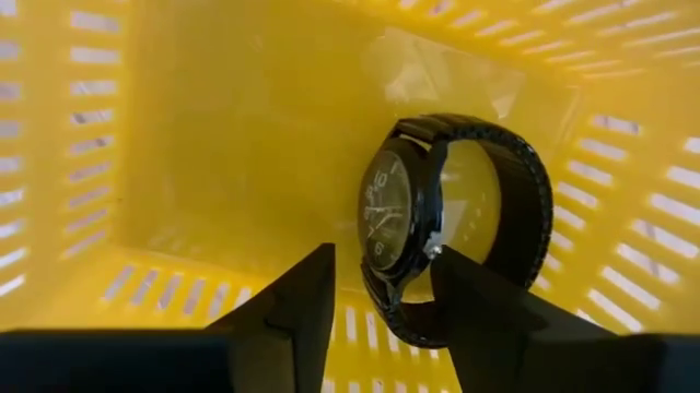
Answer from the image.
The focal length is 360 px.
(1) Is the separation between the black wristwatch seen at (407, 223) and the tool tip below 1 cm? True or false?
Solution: false
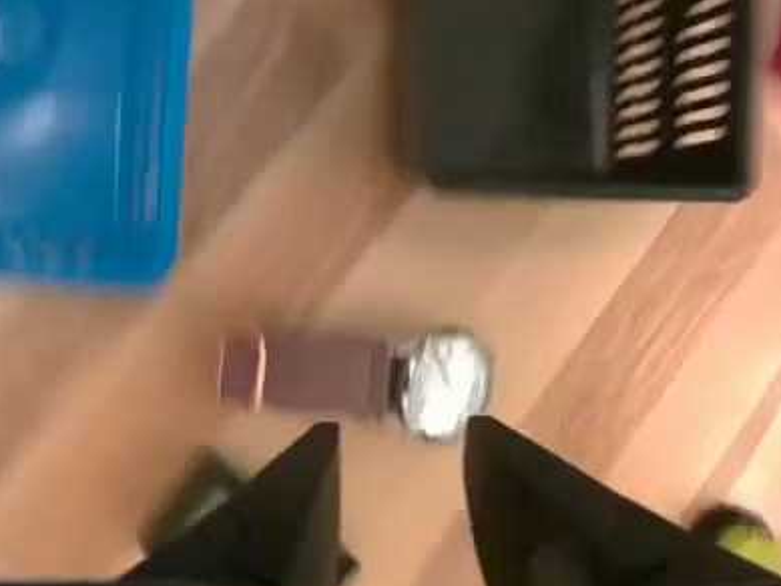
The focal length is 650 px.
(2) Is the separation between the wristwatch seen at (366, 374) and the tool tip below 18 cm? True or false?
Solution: true
